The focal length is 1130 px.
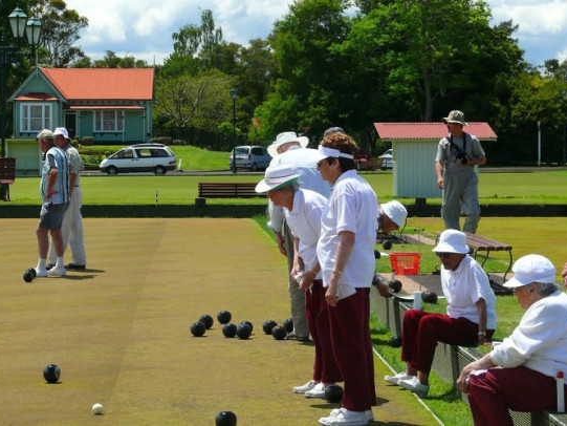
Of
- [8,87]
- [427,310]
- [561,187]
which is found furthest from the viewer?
[8,87]

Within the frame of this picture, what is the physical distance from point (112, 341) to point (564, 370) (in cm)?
454

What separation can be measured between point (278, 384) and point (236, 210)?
55.0 feet

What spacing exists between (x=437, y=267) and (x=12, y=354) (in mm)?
5429

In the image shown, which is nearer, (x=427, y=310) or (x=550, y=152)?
(x=427, y=310)

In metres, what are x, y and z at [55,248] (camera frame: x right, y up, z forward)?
(-2.68, -0.41, 13.30)

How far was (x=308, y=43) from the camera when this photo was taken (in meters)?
67.4

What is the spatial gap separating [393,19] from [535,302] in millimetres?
65444

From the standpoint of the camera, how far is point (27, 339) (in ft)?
29.1

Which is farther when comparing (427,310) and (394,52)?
(394,52)

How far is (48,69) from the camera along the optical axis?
72.9m

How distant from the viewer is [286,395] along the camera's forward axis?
273 inches

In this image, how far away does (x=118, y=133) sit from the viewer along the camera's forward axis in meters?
71.2

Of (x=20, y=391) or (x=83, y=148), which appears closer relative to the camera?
(x=20, y=391)

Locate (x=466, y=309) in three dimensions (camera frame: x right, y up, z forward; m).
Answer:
(1.11, -0.58, 6.85)

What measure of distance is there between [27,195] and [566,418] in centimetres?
2606

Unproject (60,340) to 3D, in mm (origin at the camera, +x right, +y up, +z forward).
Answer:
(-1739, -992, 8819)

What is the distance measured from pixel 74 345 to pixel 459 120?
5.47m

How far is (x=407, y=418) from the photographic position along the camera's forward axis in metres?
6.25

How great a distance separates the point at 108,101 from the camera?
234 feet

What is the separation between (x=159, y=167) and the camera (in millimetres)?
51356

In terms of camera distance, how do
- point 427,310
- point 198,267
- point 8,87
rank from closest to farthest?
point 427,310 < point 198,267 < point 8,87

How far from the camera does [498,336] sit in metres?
7.77
